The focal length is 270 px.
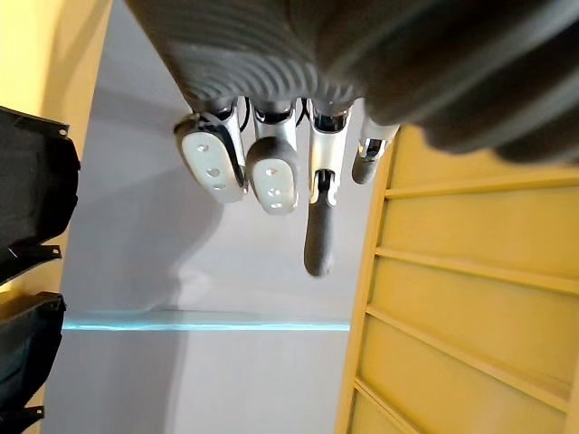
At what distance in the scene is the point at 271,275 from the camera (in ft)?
2.707

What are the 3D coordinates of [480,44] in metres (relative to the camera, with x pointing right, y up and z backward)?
(0.031, 0.030, -0.045)

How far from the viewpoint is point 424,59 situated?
52 millimetres

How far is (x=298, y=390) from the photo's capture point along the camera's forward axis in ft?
2.823

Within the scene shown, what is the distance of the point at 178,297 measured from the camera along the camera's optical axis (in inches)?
29.17

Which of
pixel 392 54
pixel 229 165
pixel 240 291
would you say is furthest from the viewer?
pixel 240 291

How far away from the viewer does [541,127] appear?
5.5cm

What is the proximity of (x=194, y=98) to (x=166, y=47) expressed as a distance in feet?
0.058

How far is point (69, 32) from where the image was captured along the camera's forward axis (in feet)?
1.140

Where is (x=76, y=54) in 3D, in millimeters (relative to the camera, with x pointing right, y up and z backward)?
(-304, 237, -373)

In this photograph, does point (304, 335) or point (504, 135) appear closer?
point (504, 135)

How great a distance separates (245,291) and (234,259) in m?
0.102

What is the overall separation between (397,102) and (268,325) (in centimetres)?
83.8

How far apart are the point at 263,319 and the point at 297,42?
82.8cm

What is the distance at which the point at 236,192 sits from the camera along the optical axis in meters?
0.101

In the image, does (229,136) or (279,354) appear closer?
(229,136)

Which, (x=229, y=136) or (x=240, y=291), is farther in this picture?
(x=240, y=291)

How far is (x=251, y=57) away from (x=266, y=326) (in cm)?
83.0

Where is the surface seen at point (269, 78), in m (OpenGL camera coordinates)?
(-0.008, 0.041, -0.076)

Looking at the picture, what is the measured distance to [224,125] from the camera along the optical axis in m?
0.087

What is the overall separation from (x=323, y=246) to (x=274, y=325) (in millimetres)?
777

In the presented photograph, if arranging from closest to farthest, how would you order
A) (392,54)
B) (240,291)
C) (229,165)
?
(392,54), (229,165), (240,291)

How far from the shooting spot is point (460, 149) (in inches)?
2.77
